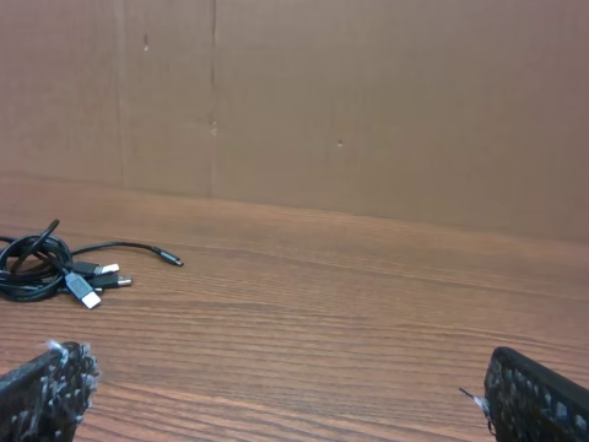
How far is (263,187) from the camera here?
25.01 inches

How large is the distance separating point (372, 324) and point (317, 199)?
0.280m

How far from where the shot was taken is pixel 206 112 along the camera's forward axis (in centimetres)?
59.5

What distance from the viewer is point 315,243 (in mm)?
537

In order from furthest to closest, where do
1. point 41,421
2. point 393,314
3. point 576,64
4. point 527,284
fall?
point 576,64 > point 527,284 > point 393,314 > point 41,421

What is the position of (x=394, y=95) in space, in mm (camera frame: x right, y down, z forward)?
(141, -178, 561)

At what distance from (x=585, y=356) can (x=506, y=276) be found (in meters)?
0.137

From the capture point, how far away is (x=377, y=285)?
0.460m

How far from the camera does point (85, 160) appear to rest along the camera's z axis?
64.4cm

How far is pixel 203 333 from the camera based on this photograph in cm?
36.4

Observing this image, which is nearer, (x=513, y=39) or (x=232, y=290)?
(x=232, y=290)

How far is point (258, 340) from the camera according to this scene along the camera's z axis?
0.362 m

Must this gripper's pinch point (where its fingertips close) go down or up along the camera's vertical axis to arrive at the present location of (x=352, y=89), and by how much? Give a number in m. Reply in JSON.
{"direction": "up", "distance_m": 0.221}

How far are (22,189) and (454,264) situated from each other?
2.120 feet

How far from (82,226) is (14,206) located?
12.5cm

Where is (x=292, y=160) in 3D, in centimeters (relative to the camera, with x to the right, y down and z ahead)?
(-0.3, -9.3, 61.3)

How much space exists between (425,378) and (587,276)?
1.093 ft

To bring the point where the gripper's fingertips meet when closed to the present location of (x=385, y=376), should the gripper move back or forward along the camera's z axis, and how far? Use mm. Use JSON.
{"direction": "forward", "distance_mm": 242}

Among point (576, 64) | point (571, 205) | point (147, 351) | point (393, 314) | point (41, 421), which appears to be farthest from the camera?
point (571, 205)

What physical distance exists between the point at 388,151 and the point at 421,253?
6.32 inches

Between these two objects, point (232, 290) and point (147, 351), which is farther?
point (232, 290)

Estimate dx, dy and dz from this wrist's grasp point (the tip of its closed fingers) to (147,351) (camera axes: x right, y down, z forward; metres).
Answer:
(-0.125, 0.077, 0.243)

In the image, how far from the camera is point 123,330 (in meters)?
0.359

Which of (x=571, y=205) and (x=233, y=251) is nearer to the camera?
(x=233, y=251)

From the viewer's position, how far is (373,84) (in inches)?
21.93

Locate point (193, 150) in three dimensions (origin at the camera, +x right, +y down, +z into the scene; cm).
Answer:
(-15.8, -11.0, 62.2)

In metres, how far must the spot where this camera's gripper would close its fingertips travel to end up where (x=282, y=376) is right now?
0.250
